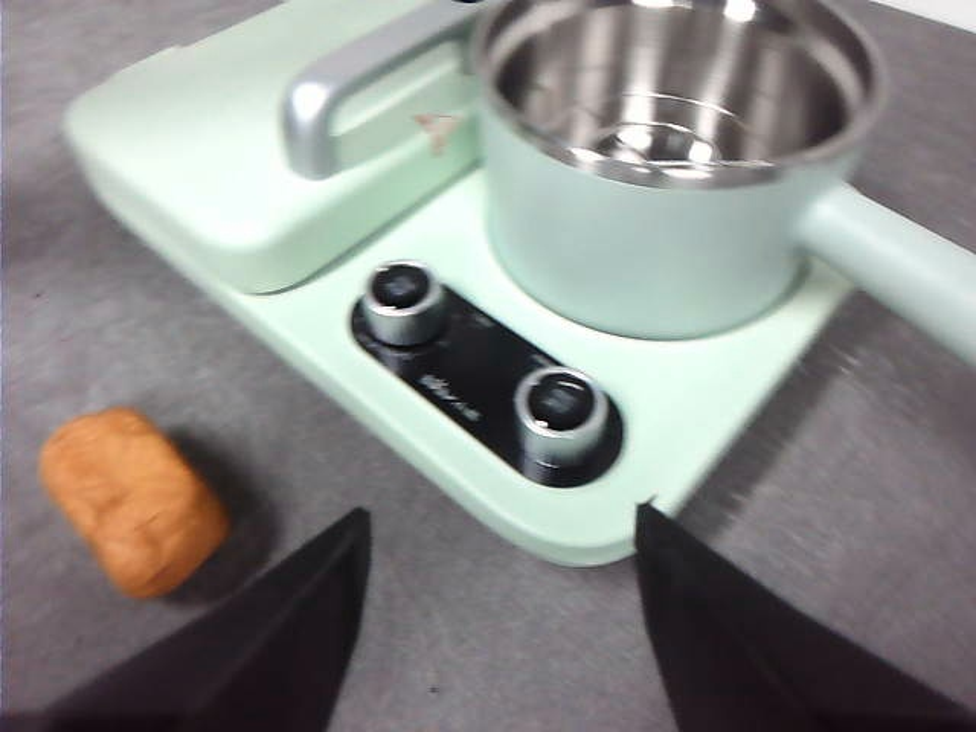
Query: I'd like the real length of the orange-brown potato, please. (Unit: millimetres) Tell me briefly.
Result: About 82 mm.
Query: distance camera the orange-brown potato
(Unit: millimetres) Answer in a sentence.
Result: It's 260 mm away.
Query: From the camera, how far is the small steamer, in millimetres? Tell me briefly.
Result: Estimated at 227 mm.
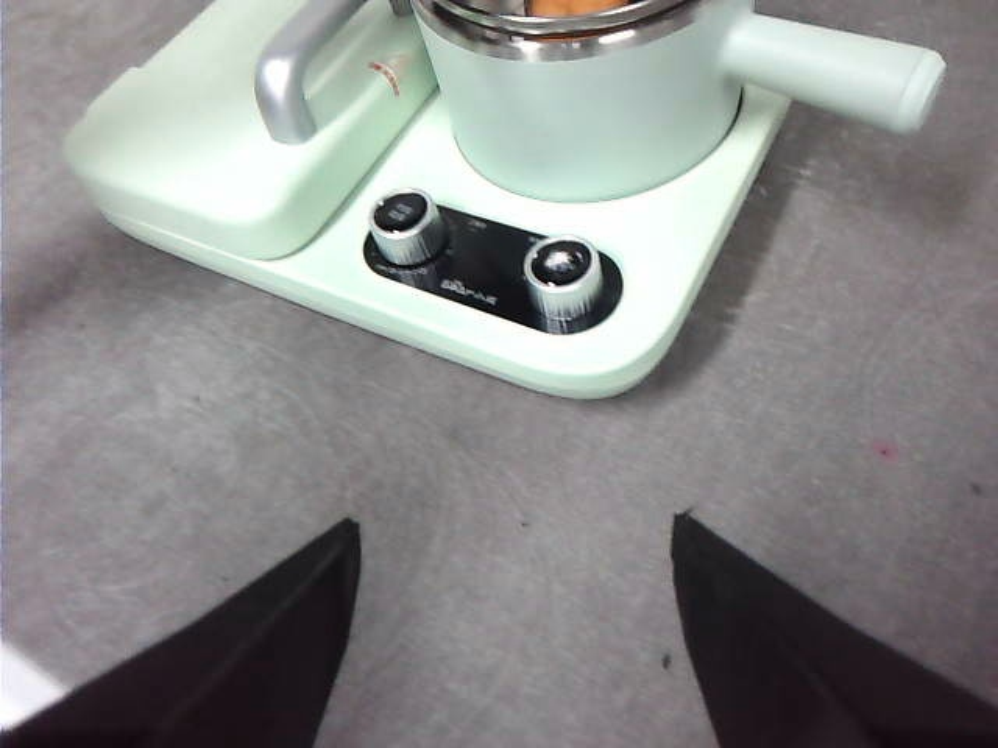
Query: I'd like the real length of the pot handle, please. (Unit: millimetres) Tell me briefly.
Result: About 83 mm.
Query: distance camera the table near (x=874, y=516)
(Unit: millimetres) Answer in a sentence.
Result: It's 297 mm away.
Query: From the camera, how far is the pot handle, in millimetres? Tell me briefly.
Result: Estimated at 278 mm.
